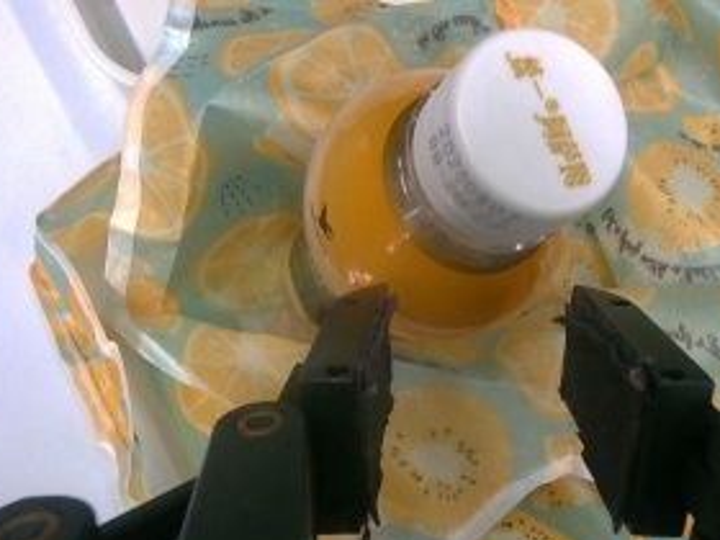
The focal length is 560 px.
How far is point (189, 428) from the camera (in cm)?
19.0
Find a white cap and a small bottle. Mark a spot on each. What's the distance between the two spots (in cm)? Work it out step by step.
White cap: at (520, 135), depth ~ 7.9 cm
Small bottle: at (466, 158), depth ~ 7.8 cm
Offset in the image plane ~ 0.9 cm
Depth offset = 7.9 - 7.8 = 0.1 cm
Total distance = sqrt(offset in the image plane**2 + depth offset**2) = sqrt(0.9**2 + 0.1**2) = 0.9 cm
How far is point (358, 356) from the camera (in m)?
0.077
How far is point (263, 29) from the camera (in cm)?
17.2
